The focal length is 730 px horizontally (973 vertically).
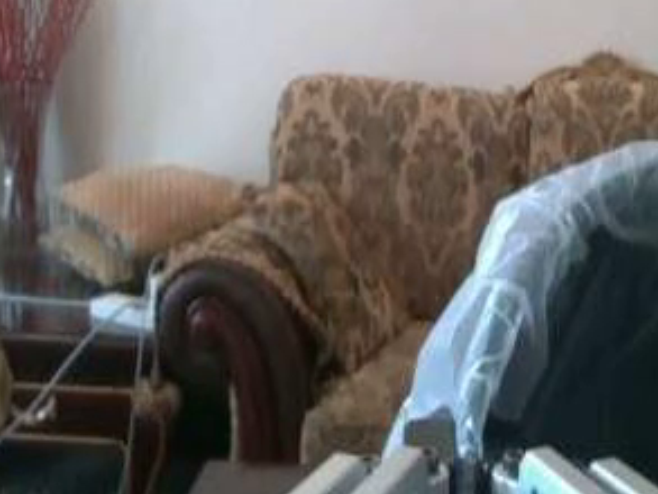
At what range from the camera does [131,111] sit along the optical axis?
8.273ft

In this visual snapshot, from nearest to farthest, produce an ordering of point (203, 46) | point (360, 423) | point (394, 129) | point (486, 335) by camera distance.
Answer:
point (486, 335)
point (360, 423)
point (394, 129)
point (203, 46)

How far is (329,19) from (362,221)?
1.945ft

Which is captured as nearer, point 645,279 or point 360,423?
point 645,279

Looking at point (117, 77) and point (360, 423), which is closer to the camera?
point (360, 423)

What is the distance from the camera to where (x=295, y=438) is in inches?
63.13

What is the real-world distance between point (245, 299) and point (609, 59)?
1.341m

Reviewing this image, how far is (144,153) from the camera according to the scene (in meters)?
2.524

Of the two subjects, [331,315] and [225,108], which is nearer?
[331,315]

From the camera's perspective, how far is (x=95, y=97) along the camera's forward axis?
253.6cm

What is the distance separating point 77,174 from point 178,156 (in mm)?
336

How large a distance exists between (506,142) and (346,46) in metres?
0.616

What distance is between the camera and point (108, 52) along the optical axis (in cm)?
251.3

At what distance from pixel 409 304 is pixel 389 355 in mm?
358

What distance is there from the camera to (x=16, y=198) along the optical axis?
93.87 inches

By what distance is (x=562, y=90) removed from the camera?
82.38 inches

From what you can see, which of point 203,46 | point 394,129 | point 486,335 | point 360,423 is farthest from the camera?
point 203,46

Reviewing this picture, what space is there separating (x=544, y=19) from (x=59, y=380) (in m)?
1.613

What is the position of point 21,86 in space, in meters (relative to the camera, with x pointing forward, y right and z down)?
(2.374, -0.942, -0.377)

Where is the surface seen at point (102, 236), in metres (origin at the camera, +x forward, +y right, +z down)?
(2.033, -0.596, -0.025)

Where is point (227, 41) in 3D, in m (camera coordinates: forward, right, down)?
(2.448, -0.329, -0.512)

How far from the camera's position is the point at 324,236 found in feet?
5.725

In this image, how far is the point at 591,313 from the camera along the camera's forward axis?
0.227m
